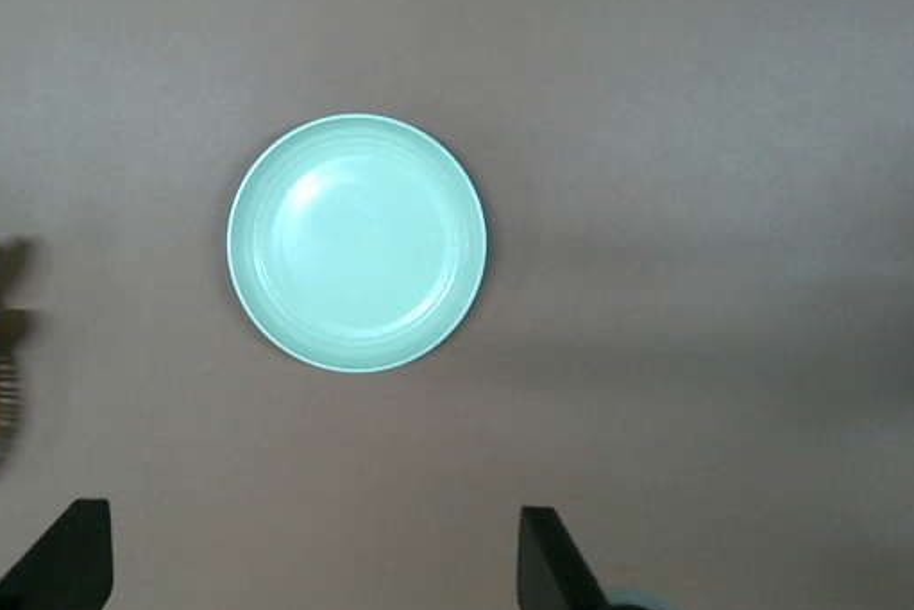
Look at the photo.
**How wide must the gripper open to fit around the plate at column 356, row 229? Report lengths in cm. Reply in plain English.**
The width across the plate at column 356, row 229 works out to 19.8 cm.

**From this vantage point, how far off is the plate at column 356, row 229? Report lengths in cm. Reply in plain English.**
Relative to the camera, the plate at column 356, row 229 sits at a depth of 55.0 cm.

